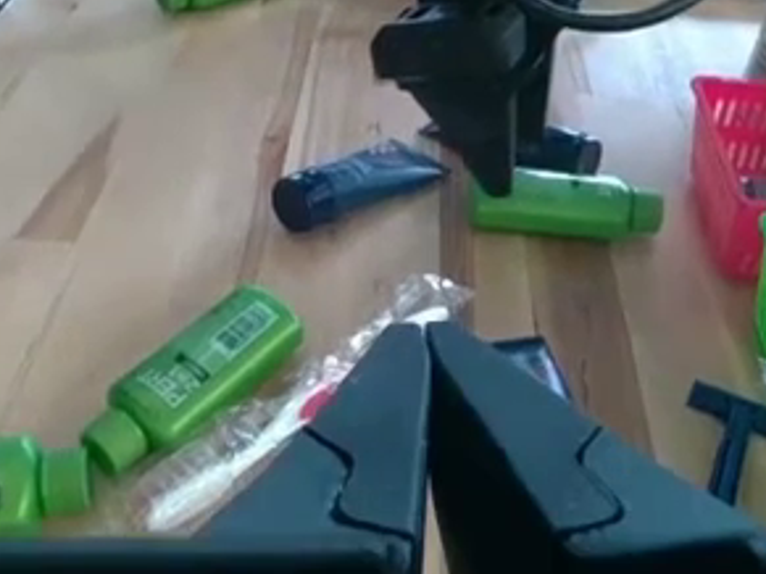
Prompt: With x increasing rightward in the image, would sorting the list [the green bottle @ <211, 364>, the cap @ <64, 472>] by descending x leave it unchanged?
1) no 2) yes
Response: 2

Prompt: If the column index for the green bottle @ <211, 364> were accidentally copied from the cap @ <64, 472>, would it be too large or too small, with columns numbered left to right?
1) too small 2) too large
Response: 1

